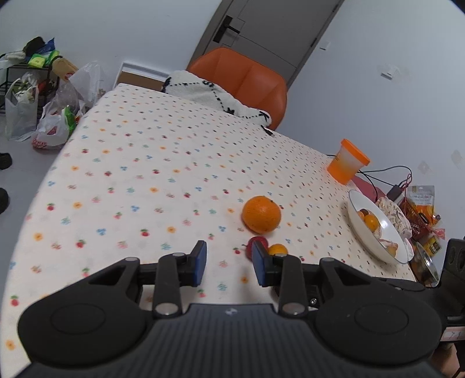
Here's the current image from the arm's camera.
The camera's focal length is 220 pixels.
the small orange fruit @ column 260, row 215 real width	1.6 inches
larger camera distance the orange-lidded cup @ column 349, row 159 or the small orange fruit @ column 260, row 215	The orange-lidded cup
